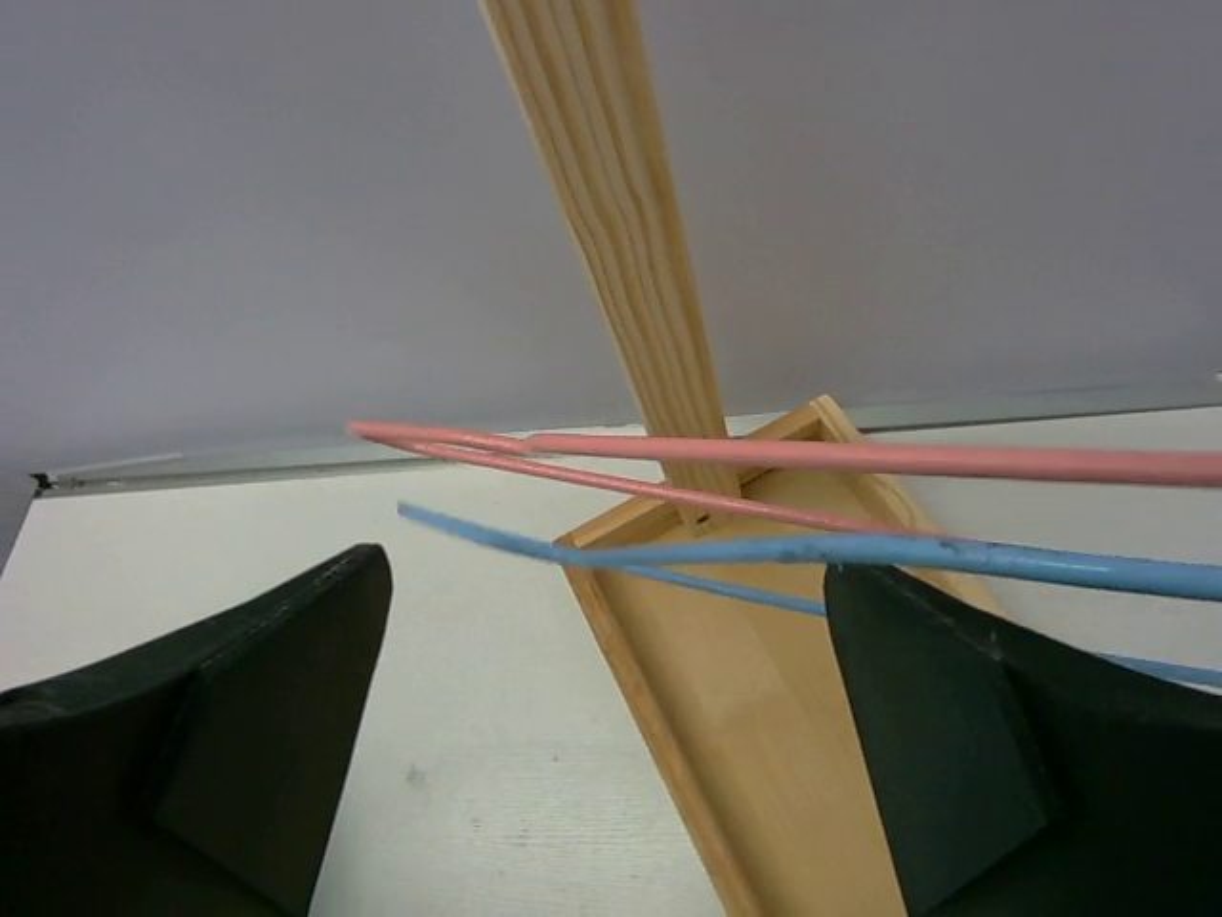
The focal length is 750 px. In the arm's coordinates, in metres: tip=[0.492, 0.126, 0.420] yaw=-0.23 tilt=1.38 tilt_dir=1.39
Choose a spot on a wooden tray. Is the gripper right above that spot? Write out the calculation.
Wooden tray: at (732, 686)
Spot straight below the gripper: (756, 774)
Gap right in the picture: about -0.012 m
Gap up in the picture: about 0.058 m
Picture right, in the arm's axes = (cos(yaw), sin(yaw)) = (cos(-0.23), sin(-0.23)) = (0.974, -0.228)
Picture up, in the arm's axes = (-sin(yaw), cos(yaw)) = (0.228, 0.974)
Move = gap right * picture right + gap up * picture up = -0.012 * (0.974, -0.228) + 0.058 * (0.228, 0.974) = (0.002, 0.059) m
New position = tip + move = (0.492, 0.126) + (0.002, 0.059) = (0.494, 0.185) m
Length of the move = sqrt(0.002^2 + 0.059^2) = 0.059 m
Lined up (within 0.02 m)? 0.059 >= 0.02, so no
